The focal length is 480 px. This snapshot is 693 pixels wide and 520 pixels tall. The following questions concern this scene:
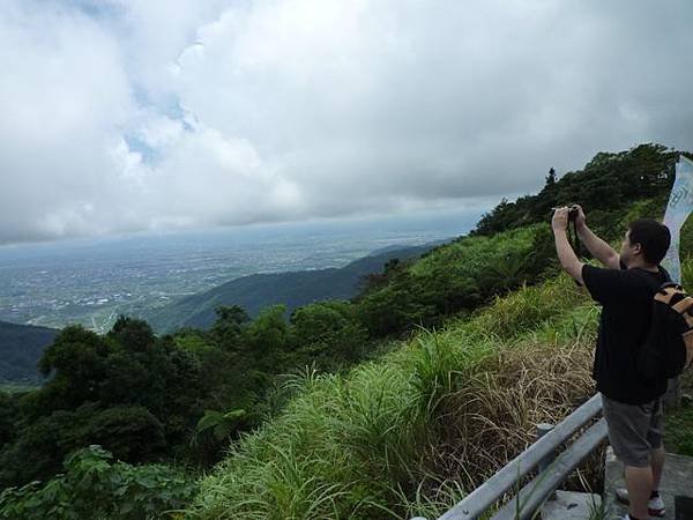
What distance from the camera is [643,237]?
188cm

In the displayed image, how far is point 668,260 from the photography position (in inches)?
119

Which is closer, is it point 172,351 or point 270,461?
point 270,461

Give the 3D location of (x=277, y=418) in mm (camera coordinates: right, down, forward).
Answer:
(-753, 1741, 5219)

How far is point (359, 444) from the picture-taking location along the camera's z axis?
312 cm

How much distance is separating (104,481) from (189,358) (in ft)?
31.1

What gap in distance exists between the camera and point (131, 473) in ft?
11.3

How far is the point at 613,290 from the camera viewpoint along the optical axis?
1817 mm

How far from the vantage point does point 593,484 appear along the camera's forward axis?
2.65 m

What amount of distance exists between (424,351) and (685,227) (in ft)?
27.4

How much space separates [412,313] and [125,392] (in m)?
6.62

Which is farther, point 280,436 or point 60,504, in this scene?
point 280,436

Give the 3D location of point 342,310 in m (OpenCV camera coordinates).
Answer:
(-0.11, 1.36, 12.84)

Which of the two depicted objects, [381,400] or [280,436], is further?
[280,436]

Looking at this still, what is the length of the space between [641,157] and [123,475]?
24825 mm

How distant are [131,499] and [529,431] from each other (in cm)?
267

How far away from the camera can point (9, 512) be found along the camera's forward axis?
124 inches

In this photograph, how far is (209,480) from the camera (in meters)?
4.11

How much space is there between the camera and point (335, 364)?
27.4ft

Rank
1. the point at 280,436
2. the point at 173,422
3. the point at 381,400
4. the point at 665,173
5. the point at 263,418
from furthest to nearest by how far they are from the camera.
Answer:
the point at 665,173, the point at 173,422, the point at 263,418, the point at 280,436, the point at 381,400

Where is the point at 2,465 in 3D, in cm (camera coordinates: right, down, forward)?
(-696, 416, 965)

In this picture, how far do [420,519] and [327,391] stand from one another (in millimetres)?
3320

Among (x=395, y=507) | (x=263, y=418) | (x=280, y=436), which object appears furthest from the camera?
(x=263, y=418)
